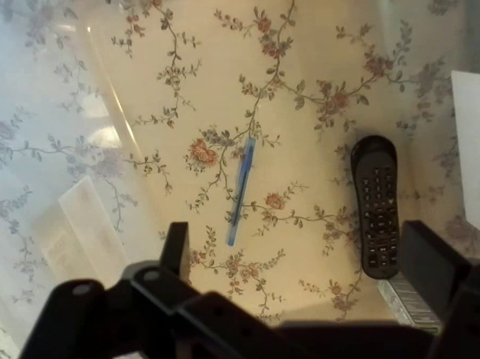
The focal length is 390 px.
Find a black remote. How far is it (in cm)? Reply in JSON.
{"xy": [374, 153], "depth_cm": 45.2}
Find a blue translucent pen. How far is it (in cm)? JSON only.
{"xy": [245, 166], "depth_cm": 49.0}
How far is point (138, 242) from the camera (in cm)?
53.0
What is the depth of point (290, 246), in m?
0.533
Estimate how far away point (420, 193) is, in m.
0.493
